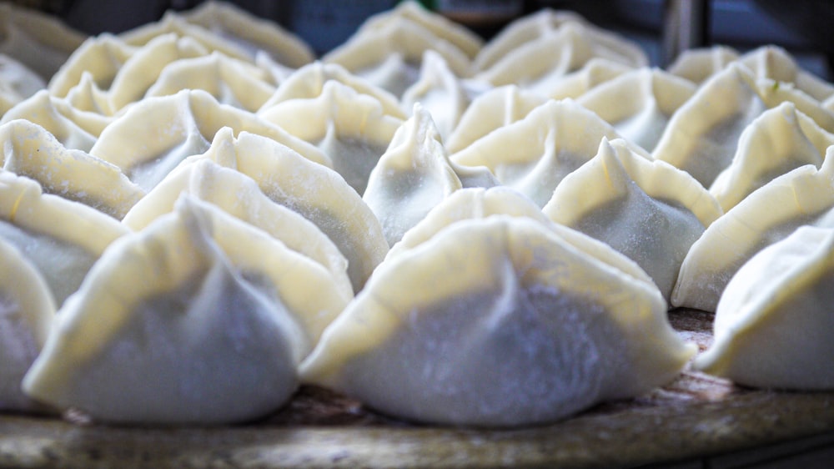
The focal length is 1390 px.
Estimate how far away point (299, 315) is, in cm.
29.5
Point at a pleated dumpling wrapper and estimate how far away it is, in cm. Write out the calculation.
Pixel: (497, 330)
Opposite edges: (317, 346), (670, 326)
Apparent size = √((670 - 317)² + (346 - 326)²) = 354 px
True size ≈ 7.0 cm
Distance from the camera = focal length · true size / apparent size = 1390 · 7.0 / 354 = 27.5 cm
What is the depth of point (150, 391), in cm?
26.5
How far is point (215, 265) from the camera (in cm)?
27.5
